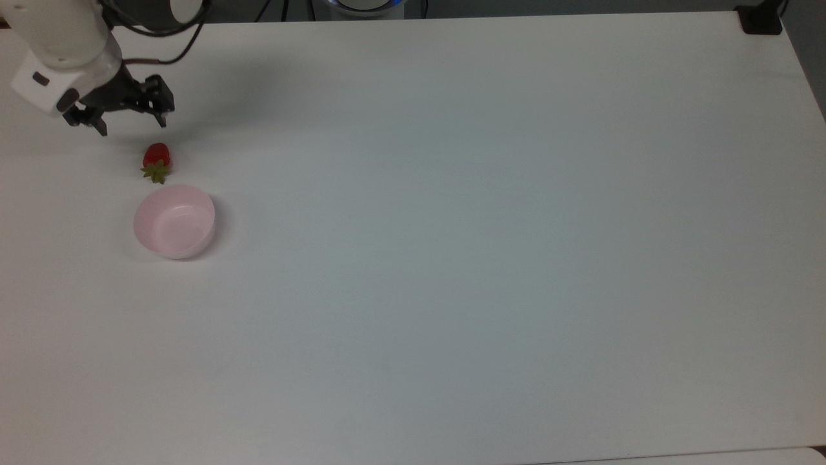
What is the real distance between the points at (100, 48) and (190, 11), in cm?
12.3
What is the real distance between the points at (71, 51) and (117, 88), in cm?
10.0
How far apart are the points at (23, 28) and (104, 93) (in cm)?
14.5
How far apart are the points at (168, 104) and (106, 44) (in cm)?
15.6
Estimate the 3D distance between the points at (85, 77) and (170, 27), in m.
0.125
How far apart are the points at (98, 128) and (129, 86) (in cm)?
12.6
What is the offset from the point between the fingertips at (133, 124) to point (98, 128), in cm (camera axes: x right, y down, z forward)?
-3.7, 1.1, -3.3
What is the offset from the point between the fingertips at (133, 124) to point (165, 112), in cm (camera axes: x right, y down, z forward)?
5.5, -1.6, -1.4
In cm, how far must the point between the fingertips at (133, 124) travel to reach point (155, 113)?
6.4
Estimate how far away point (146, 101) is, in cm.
83.2
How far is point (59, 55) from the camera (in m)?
0.650
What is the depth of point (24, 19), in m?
0.586
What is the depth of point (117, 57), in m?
0.712
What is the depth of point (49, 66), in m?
0.670
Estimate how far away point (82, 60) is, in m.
0.665
